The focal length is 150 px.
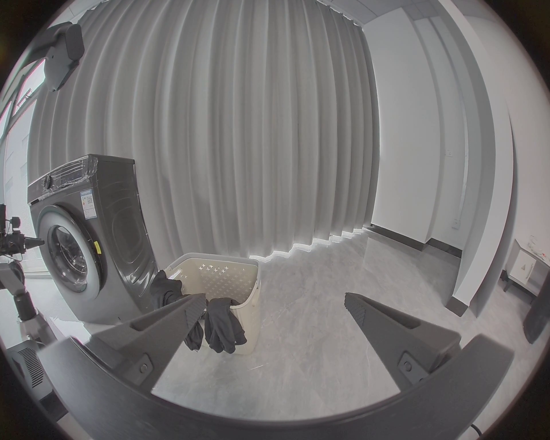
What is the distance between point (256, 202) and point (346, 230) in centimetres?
108.1

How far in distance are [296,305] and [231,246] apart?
61.9 centimetres

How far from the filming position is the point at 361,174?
1.40 meters

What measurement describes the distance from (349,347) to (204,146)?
4.215ft

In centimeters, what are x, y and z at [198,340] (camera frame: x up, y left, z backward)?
(-38.4, 24.3, -35.8)

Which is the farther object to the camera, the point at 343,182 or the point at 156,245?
the point at 343,182

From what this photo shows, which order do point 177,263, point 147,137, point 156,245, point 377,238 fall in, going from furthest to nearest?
point 377,238 > point 156,245 > point 147,137 > point 177,263

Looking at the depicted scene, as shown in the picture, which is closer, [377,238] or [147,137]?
[147,137]

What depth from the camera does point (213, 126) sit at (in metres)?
0.78

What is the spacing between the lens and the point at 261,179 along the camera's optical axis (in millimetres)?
1015

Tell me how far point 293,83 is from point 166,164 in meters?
1.04

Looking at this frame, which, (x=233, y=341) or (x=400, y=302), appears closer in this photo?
(x=233, y=341)

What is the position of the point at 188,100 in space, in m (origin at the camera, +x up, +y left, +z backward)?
(0.755, 0.549, -0.698)

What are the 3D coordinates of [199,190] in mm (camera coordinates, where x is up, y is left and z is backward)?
(187, 488, -891)

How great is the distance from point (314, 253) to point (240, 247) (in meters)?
0.65

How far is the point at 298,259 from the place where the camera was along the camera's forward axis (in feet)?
3.97

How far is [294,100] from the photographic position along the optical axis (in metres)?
0.91

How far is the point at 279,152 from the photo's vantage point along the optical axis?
101.7 cm

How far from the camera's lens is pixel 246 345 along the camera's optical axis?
44.9 centimetres

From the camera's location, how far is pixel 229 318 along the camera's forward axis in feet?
1.10

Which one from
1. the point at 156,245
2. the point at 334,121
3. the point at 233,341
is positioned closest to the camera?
the point at 233,341

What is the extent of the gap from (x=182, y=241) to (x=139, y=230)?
284 millimetres

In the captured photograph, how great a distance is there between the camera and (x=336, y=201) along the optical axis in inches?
54.26
